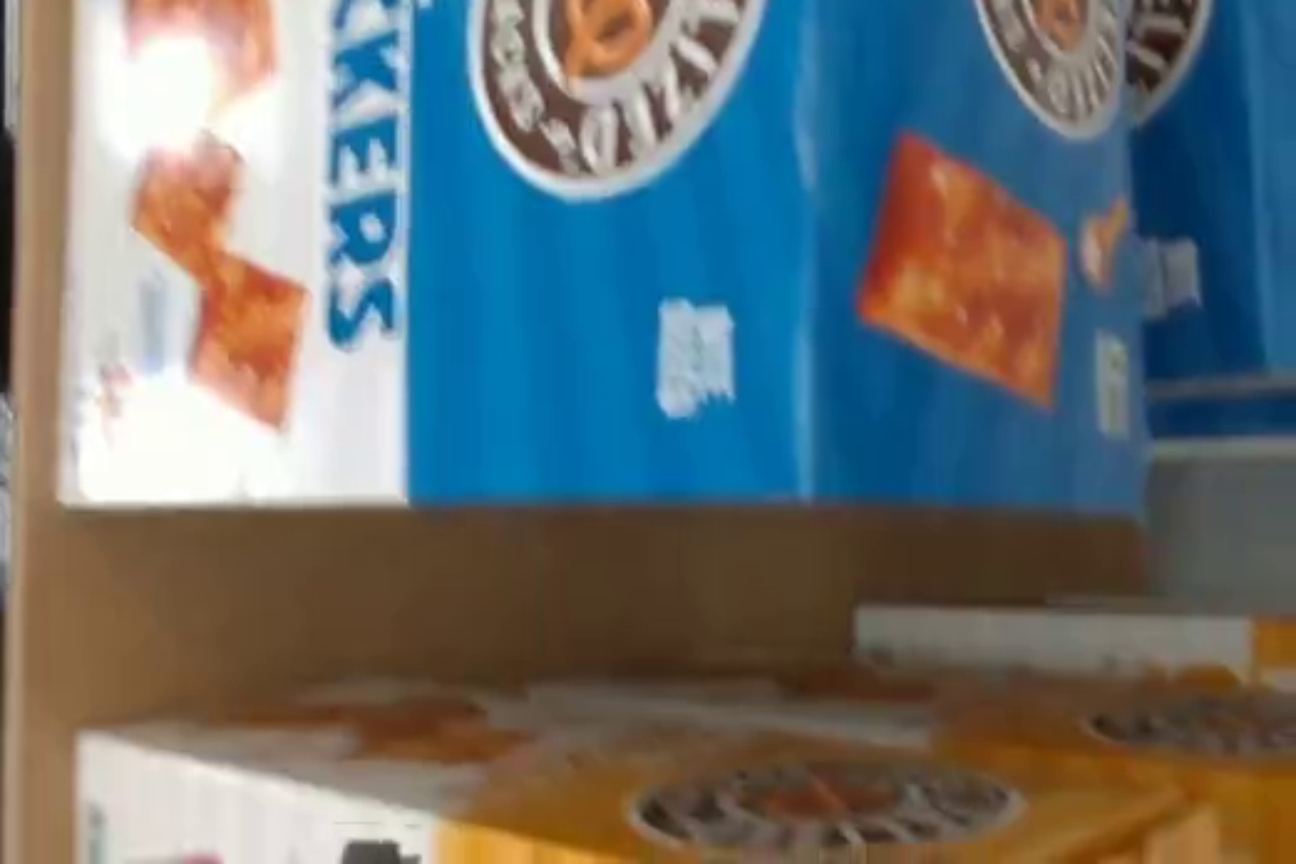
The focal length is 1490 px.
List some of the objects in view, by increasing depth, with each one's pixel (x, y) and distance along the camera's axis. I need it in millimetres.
yellow cracker box: [373, 775], 255 mm
yellow cracker box: [1232, 751], 268 mm
yellow cracker box: [1130, 639], 416 mm

